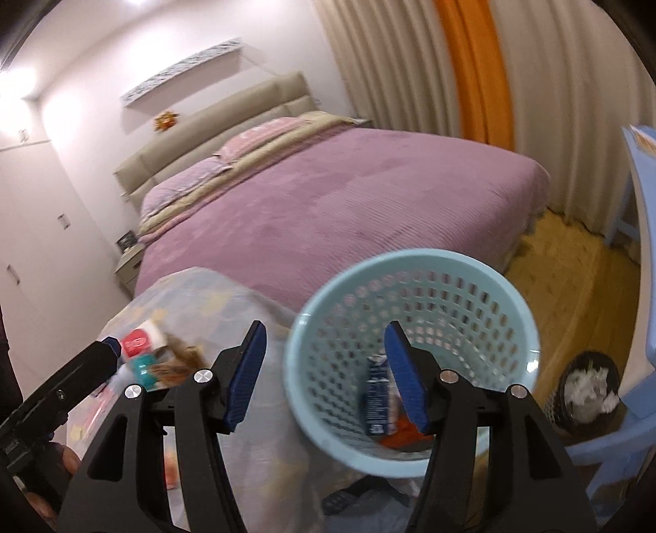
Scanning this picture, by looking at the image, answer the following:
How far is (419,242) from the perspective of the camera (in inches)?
22.73

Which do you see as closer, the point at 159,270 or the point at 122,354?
the point at 122,354

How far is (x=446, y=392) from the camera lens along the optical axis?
67 millimetres

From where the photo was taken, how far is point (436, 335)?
1.259 feet

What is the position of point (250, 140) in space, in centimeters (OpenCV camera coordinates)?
(-53.2, -87.3, 153.6)

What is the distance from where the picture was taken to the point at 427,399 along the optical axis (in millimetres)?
68

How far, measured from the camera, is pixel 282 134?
1.577 meters

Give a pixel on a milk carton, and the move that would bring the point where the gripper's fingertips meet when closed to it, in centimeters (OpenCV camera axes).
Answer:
(376, 404), offset (7.0, 16.3, 19.5)

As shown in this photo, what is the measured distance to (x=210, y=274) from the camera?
398 millimetres

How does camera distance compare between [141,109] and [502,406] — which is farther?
[141,109]

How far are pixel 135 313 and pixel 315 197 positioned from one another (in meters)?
0.730

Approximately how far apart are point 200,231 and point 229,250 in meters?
0.390

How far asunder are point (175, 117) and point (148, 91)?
0.392 m

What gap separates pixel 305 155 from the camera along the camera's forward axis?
4.808 feet

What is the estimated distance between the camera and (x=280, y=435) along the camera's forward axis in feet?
0.628

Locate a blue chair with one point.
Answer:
(620, 443)

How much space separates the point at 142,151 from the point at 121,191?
0.456m

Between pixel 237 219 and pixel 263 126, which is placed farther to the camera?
pixel 263 126

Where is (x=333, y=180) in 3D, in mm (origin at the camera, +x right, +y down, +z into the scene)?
(22, -355, 1003)
